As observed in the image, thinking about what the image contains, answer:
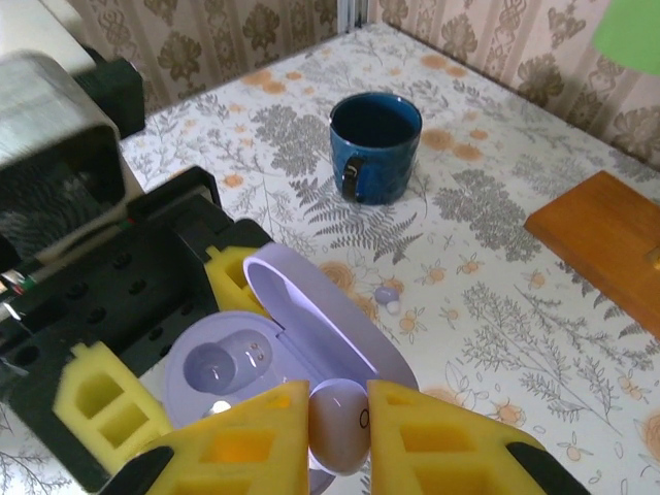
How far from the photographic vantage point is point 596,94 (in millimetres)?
486

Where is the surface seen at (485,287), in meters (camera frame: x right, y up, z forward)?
(0.142, -0.037, 0.375)

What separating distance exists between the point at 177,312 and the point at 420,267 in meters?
0.266

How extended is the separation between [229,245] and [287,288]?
0.114 feet

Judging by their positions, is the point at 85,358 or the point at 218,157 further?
the point at 218,157

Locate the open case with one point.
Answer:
[310, 310]

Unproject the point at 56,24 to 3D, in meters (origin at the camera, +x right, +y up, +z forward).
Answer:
(-0.070, 0.057, 0.101)

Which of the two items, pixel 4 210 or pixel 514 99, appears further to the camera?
pixel 514 99

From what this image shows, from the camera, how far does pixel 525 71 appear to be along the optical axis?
543 millimetres

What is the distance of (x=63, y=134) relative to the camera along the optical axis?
0.264 feet

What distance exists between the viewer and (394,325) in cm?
35.4

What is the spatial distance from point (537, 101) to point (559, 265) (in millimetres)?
281

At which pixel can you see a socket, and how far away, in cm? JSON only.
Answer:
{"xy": [212, 363], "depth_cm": 12.0}

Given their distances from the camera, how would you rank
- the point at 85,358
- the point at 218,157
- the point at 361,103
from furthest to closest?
1. the point at 218,157
2. the point at 361,103
3. the point at 85,358

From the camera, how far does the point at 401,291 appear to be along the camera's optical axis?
0.374 meters

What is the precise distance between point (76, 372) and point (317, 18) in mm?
735

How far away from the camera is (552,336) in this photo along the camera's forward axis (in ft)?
1.130

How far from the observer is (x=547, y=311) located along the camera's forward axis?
358 mm

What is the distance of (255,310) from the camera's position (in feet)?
0.442
